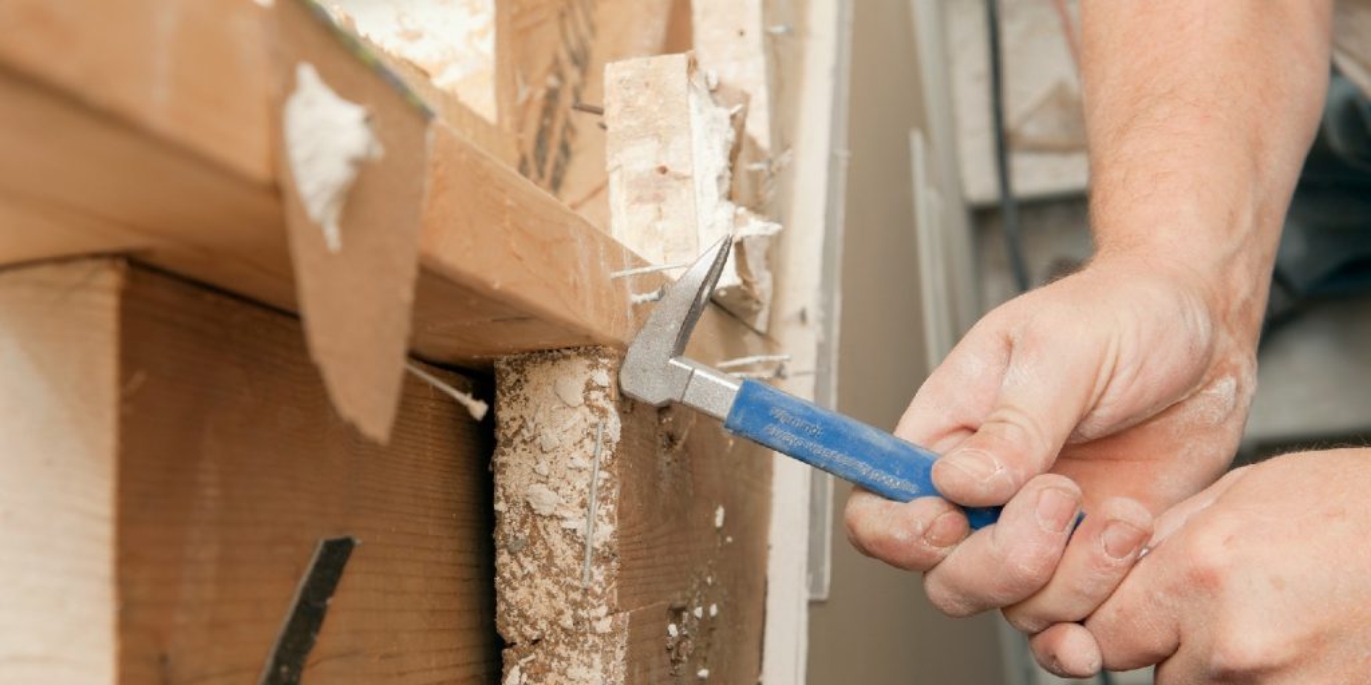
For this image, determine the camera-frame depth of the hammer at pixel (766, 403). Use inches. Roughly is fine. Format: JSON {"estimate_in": 24}
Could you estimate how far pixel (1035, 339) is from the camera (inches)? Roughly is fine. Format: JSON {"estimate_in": 27}
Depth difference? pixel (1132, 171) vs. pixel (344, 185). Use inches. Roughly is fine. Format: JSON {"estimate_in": 16}
